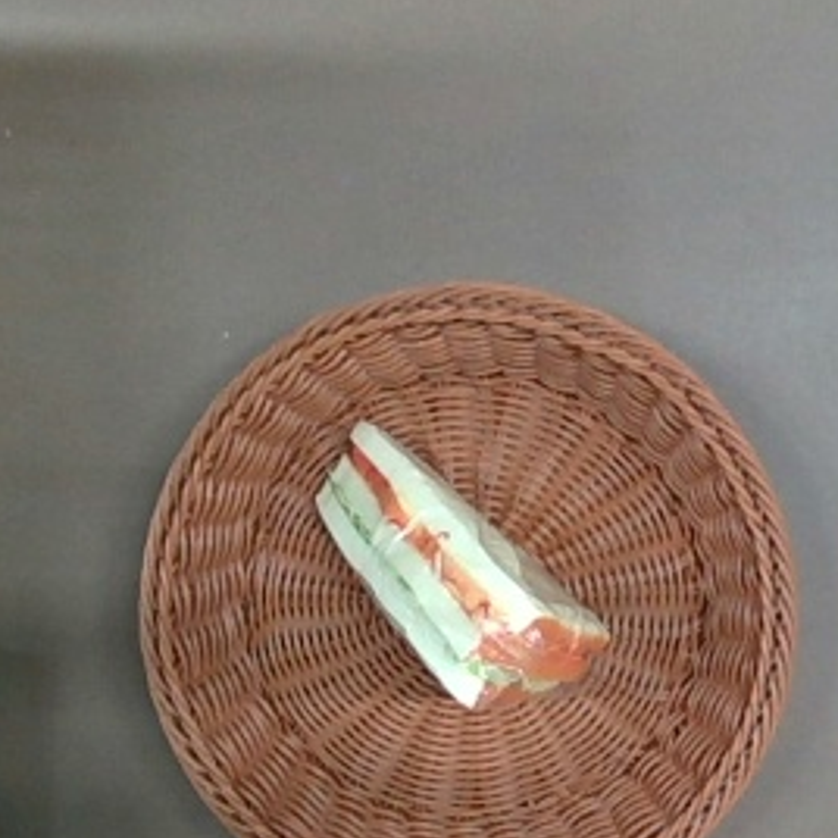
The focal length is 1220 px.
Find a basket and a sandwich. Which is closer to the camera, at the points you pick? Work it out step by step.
Basket: pixel (245, 733), depth ≈ 57.4 cm
Sandwich: pixel (461, 567), depth ≈ 48.6 cm
Comparison: 48.6 < 57.4
Closer: sandwich
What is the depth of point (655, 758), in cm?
58.3
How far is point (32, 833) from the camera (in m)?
0.615
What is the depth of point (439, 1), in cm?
56.0
